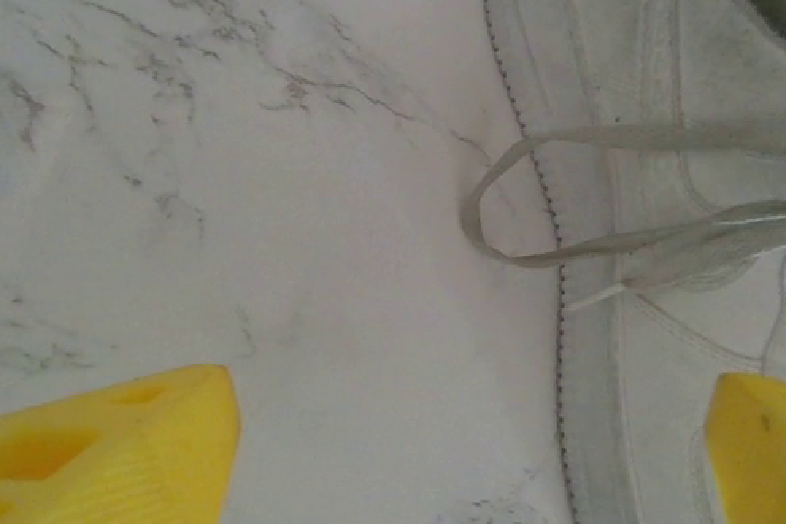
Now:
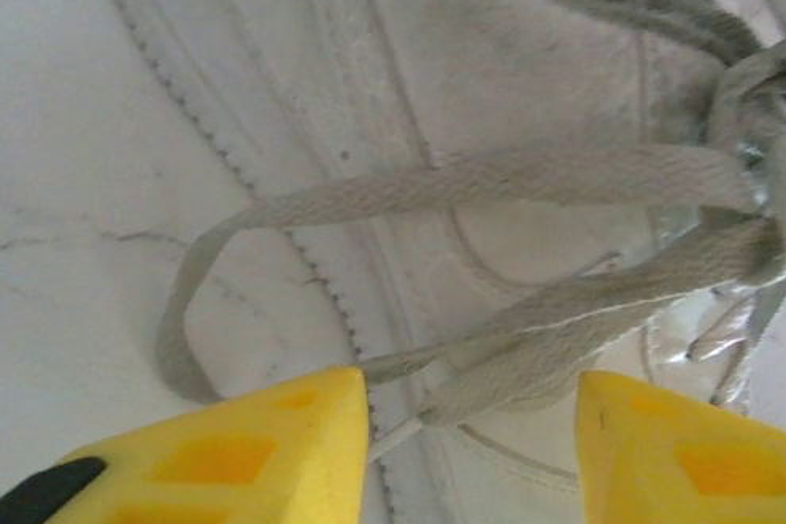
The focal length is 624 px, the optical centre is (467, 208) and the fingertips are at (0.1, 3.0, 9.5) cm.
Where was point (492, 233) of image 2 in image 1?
[708, 171]
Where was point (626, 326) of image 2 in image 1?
[779, 242]
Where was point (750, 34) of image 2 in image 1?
out of view
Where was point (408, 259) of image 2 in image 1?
[645, 181]
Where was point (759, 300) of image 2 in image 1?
out of view
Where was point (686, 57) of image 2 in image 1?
out of view
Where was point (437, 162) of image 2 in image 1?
[686, 125]
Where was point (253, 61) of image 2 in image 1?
[575, 54]
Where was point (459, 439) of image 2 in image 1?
[641, 306]
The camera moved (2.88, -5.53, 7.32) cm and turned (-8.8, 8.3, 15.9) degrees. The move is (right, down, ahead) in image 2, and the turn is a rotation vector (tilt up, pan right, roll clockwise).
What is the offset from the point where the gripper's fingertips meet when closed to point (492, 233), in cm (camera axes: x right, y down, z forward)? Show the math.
Same point in image 1: (708, 171)
Lens distortion: small
With the camera's turn undone = (708, 171) rotated by (8.8, -8.3, -15.9) degrees = (583, 26)
Shift in y = 26 - 233 = -207 px
Pixels from centre = 26 - 208 = -182 px
Depth = (focal length × move down - pixels from centre × move ahead) / shift = (624 × (-5.53) - (-182) × 7.32) / (-207) = (-3450.72 - (-1332.24)) / (-207) = -2118.48 / (-207) = 10.2 cm
Right of the camera = (x - centre x) × depth / focal length = (492 - 467) × 10.2 / 624 = 0.4 cm
Down from the camera = (y - centre y) × depth / focal length = (233 - 208) × 10.2 / 624 = 0.4 cm
Offset = (right, down, depth) - fingertips = (0.4, 0.4, 10.2) - (0.1, 3.0, 9.5) = (0.3, -2.6, 0.7) cm
Is that point where the fingertips would close? no
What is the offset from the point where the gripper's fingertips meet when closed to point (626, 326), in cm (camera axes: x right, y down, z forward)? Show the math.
Same point in image 1: (779, 242)
Lens distortion: small
With the camera's turn undone = (779, 242) rotated by (8.8, -8.3, -15.9) degrees = (662, 77)
Shift in y = 77 - 326 = -249 px
Pixels from centre = 77 - 208 = -131 px
Depth = (focal length × move down - pixels from centre × move ahead) / shift = (624 × (-5.53) - (-131) × 7.32) / (-249) = (-3450.72 - (-958.92)) / (-249) = -2491.8 / (-249) = 10.0 cm
Right of the camera = (x - centre x) × depth / focal length = (626 - 467) × 10.0 / 624 = 2.5 cm
Down from the camera = (y - centre y) × depth / focal length = (326 - 208) × 10.0 / 624 = 1.9 cm
Offset = (right, down, depth) - fingertips = (2.5, 1.9, 10.0) - (0.1, 3.0, 9.5) = (2.4, -1.1, 0.5) cm
Is that point where the fingertips would close? maybe
